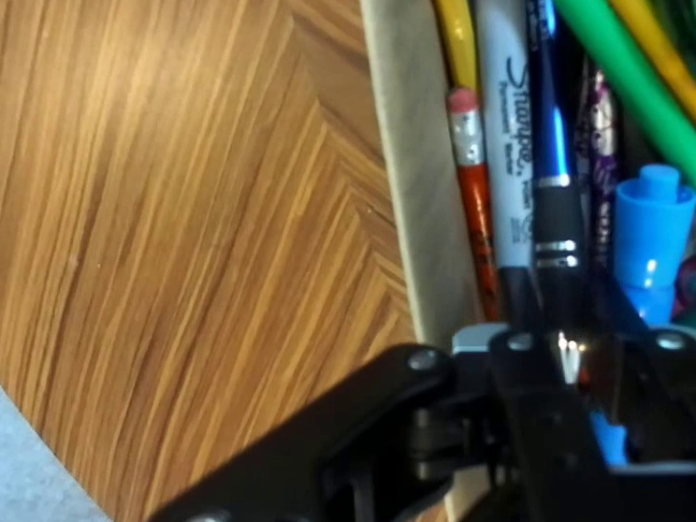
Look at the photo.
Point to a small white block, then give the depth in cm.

Small white block not visible.

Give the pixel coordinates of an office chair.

Not in this picture.

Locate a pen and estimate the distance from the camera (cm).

[558, 220], 16.3 cm

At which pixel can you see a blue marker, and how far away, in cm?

[650, 229], 15.0 cm

